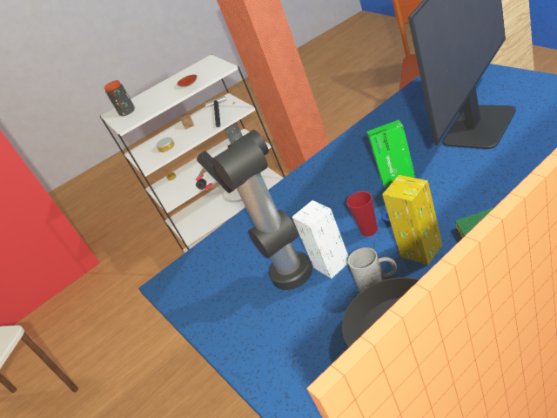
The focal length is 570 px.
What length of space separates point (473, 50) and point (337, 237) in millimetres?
688

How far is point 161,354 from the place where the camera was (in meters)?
2.765

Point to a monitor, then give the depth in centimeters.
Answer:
(457, 68), 152.9 centimeters

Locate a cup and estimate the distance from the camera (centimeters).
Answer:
[363, 212], 146.7 centimeters

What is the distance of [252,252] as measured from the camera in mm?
1642

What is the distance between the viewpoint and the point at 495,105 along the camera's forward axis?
1.772 metres

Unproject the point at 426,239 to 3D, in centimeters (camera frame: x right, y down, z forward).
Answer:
(35.3, 7.2, 134.1)

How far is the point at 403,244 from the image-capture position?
4.536 feet

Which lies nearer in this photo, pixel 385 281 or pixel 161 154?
pixel 385 281

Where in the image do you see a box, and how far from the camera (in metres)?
[391, 152], 1.595 metres

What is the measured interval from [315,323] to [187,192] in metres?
1.669

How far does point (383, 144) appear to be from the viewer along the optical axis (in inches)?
62.04

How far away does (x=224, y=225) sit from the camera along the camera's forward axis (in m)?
1.794

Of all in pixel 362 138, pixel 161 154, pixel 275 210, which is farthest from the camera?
pixel 161 154

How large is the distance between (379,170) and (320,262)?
1.174 ft

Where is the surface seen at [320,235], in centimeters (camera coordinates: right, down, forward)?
(10.2, 6.4, 138.1)

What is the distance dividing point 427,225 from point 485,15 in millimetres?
724

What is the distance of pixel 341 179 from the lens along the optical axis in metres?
1.767

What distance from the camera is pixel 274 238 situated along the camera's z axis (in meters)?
1.384

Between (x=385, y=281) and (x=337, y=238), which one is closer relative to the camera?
(x=385, y=281)
